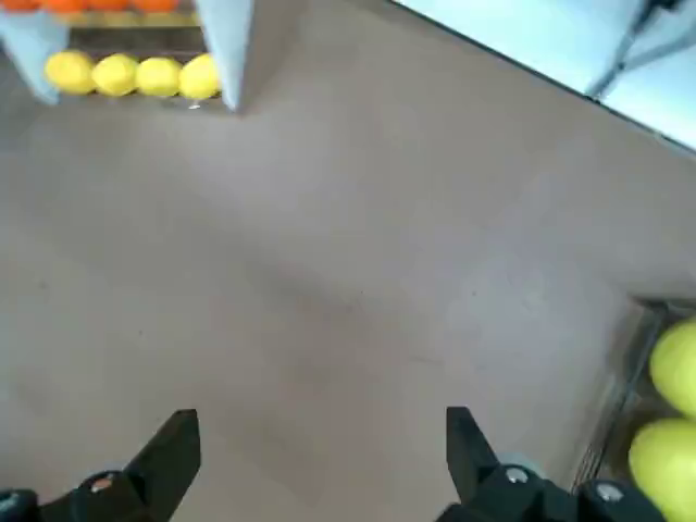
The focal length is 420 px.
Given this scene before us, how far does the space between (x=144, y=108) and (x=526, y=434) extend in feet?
2.523

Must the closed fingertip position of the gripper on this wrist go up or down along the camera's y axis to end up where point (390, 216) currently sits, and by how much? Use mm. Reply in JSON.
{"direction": "up", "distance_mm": 121}

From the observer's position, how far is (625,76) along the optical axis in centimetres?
55.9

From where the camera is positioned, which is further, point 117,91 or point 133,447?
point 117,91

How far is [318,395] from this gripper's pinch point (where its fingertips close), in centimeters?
46.9

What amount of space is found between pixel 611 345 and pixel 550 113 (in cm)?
32.1

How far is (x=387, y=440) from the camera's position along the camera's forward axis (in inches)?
22.86

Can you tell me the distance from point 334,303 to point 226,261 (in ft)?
0.595

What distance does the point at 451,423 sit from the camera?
13.5 cm

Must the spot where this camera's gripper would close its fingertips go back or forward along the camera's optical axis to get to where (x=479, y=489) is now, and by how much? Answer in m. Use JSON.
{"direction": "back", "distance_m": 0.054}

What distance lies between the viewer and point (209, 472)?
24.49 inches

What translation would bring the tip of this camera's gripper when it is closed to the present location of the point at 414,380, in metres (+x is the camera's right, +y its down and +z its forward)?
(0.099, 0.107, 0.426)

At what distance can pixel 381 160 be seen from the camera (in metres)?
0.617

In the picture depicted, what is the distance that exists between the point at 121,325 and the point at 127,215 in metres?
0.179

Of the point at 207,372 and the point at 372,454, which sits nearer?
the point at 372,454

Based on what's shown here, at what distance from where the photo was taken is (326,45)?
25.62 inches

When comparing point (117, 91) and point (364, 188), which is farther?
point (117, 91)

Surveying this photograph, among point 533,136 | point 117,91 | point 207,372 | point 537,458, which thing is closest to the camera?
point 537,458

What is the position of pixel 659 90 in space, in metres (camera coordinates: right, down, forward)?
(0.407, -0.226, 0.549)

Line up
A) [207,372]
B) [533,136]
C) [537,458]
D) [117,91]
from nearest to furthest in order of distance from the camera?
[537,458] < [533,136] < [207,372] < [117,91]

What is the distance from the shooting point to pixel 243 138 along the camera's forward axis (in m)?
0.662

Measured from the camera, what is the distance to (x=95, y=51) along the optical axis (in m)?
0.719

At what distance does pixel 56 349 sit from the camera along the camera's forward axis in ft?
2.263

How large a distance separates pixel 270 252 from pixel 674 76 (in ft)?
1.955

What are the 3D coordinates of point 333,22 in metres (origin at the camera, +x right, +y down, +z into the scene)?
(-0.025, -0.375, 0.652)

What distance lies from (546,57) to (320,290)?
0.457 m

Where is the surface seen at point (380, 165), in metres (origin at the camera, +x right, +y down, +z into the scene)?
(0.045, -0.142, 0.617)
